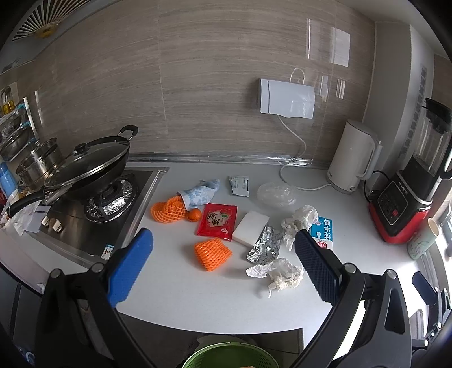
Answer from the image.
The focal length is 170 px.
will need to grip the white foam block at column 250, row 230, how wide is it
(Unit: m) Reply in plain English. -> About 0.06 m, judging by the image.
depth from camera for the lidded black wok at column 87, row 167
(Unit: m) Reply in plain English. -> Around 0.34 m.
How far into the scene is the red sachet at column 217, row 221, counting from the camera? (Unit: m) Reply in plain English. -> 0.45 m, roughly.
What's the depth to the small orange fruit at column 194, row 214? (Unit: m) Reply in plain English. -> I'd estimate 0.45 m.
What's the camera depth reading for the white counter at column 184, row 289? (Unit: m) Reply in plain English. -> It's about 0.32 m away.
